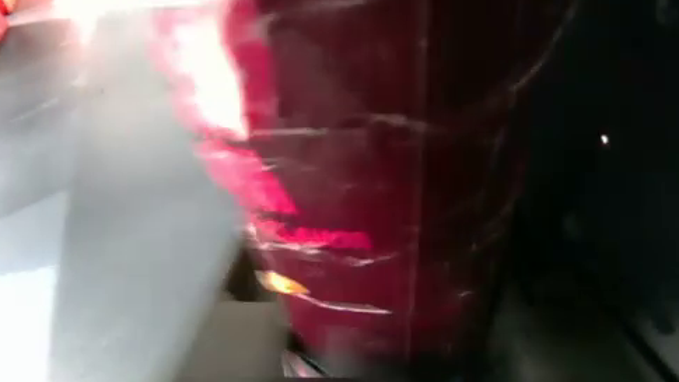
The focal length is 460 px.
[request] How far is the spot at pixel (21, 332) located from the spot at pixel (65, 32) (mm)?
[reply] Just about 290 mm.
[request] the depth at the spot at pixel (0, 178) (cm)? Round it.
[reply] It's 27 cm away.
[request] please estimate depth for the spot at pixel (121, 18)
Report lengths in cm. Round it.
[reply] It's about 40 cm away.
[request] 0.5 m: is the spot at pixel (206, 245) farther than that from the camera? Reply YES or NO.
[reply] NO.
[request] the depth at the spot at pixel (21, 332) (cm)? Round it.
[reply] 20 cm, roughly.
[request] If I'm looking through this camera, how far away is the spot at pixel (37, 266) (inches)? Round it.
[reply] It's roughly 9 in from the lens.
